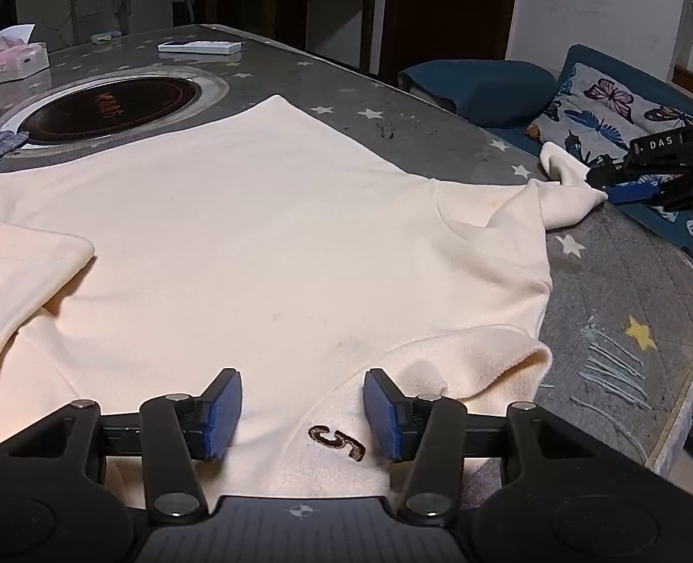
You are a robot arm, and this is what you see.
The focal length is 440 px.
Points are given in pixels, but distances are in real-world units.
The distance from the spot at 107,388 to the spot at 46,77 is 71.5 cm.
When the spot at 354,484 and the spot at 481,78 are compared by camera distance, the farther is the spot at 481,78.
The spot at 297,28 lies at a distance from the spot at 354,484 of about 339.6 cm.
Measured from the camera, the spot at 395,320 sits behind the spot at 231,477 by 7.3 cm.
The Euclidean distance from the spot at 395,320 to the spot at 231,477 measures 10.5 cm.
The spot at 107,388 lies at roughly 14.8 cm from the camera.
Of the spot at 297,28 and the spot at 46,77, the lower depth value goes to the spot at 46,77.
